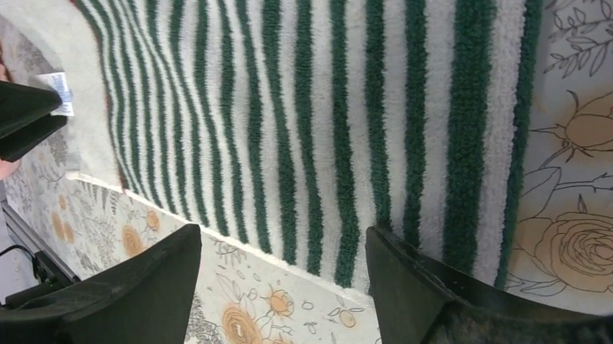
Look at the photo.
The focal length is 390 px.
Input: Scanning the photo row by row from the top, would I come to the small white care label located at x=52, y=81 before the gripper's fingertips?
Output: yes
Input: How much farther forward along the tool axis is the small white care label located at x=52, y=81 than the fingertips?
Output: 18.5 cm
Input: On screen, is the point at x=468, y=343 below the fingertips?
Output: yes
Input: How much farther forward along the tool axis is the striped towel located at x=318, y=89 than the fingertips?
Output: 4.9 cm
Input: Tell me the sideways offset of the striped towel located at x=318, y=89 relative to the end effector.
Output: 1.5 cm right
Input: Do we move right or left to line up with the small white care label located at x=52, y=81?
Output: left
